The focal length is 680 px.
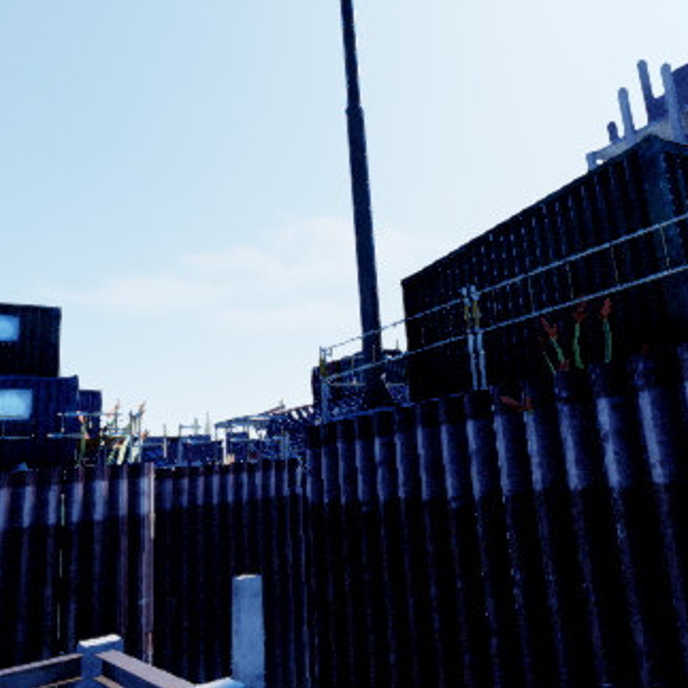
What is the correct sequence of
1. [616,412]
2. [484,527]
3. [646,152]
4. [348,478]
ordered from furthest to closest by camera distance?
[348,478] → [484,527] → [646,152] → [616,412]

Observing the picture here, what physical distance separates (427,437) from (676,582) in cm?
376

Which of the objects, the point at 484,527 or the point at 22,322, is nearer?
the point at 484,527

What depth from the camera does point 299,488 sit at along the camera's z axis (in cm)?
2497

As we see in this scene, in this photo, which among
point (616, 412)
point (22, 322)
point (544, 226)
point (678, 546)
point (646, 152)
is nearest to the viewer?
point (678, 546)

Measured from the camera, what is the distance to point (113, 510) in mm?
17940

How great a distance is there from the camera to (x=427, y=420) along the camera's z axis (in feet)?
29.9

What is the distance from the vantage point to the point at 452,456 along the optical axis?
8623mm

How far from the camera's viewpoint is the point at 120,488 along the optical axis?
18.1 meters

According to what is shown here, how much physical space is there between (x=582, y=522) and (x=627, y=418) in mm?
1180

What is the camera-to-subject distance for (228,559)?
23238 mm

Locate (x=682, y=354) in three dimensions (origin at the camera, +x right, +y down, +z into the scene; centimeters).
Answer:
(314, 9, 592)

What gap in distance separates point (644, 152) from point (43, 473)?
49.9 feet

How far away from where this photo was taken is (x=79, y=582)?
17.4 metres

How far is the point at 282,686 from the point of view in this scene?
23484 mm

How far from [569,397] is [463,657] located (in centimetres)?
350

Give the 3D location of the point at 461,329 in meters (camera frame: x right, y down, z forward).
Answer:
(1.99, -0.28, 10.97)

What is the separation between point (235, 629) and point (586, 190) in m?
15.9

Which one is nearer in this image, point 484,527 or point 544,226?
point 484,527

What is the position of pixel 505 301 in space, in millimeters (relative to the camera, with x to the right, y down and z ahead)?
(2466, -664, 9866)

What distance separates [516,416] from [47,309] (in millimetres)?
18662

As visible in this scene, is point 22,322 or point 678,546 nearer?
point 678,546

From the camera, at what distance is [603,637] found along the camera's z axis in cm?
662
